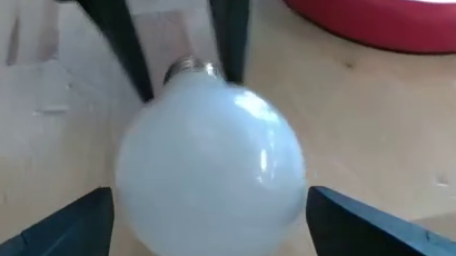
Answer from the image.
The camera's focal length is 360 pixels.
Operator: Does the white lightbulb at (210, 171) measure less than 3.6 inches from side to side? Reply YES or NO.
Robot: YES.
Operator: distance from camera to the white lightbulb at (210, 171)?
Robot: 3.7 inches.
